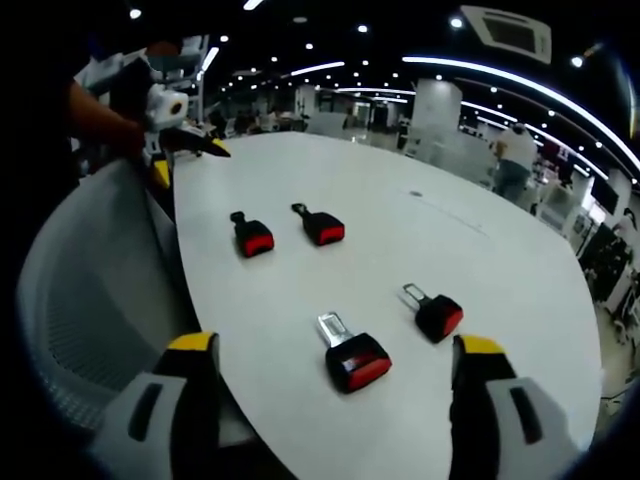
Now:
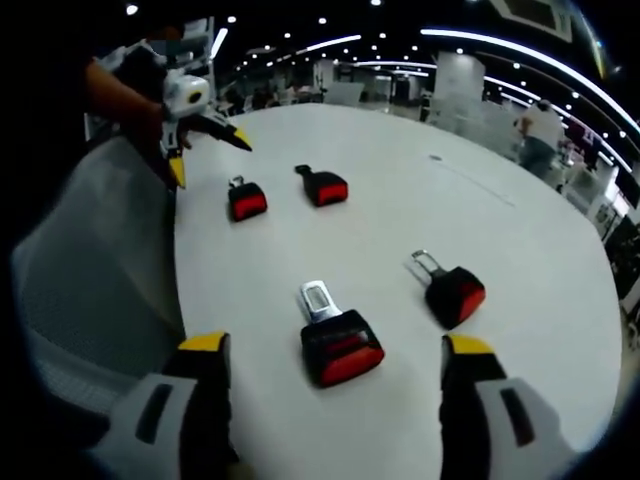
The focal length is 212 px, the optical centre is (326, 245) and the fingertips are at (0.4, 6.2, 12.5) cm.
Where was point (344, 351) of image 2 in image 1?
[362, 363]
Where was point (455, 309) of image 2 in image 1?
[439, 327]
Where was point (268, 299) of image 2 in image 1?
[289, 328]
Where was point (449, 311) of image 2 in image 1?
[435, 329]
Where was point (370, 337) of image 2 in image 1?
[380, 351]
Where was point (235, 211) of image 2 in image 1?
[245, 248]
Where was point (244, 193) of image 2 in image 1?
[251, 231]
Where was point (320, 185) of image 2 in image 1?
[321, 227]
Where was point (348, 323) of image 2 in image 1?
[362, 343]
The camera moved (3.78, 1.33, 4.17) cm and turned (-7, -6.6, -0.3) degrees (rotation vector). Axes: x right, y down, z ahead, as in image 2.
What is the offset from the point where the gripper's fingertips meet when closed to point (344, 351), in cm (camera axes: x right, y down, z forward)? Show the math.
Match in image 1: (362, 363)
Lens distortion: too large to triangulate
Estimated depth ≈ 12.4 cm
Right of the camera ≈ 1.2 cm
Down from the camera ≈ 6.8 cm
From the fingertips = (right, down, depth) − fingertips = (1.2, 6.8, 12.4) − (0.4, 6.2, 12.5) = (0.8, 0.6, -0.1) cm
Would the fingertips close on that exact spot? yes
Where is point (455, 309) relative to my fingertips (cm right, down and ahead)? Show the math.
Match in image 1: (439, 327)
Lens distortion: too large to triangulate
Estimated depth ≈ 14.4 cm
Right of the camera ≈ 10.5 cm
Down from the camera ≈ 5.2 cm
From the fingertips = (right, down, depth) − fingertips = (10.5, 5.2, 14.4) − (0.4, 6.2, 12.5) = (10.1, -1.0, 1.9) cm
Would the fingertips close on that exact spot? no
